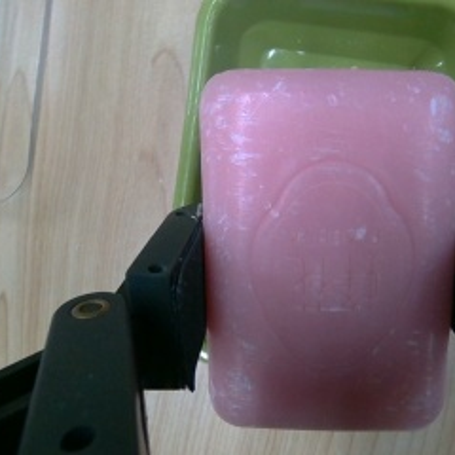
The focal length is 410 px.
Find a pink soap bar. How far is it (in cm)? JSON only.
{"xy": [334, 143], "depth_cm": 7.4}
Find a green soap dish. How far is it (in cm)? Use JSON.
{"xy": [435, 35], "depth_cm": 12.8}
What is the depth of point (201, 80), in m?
0.13
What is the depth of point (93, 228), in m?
0.18
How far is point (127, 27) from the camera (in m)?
0.16
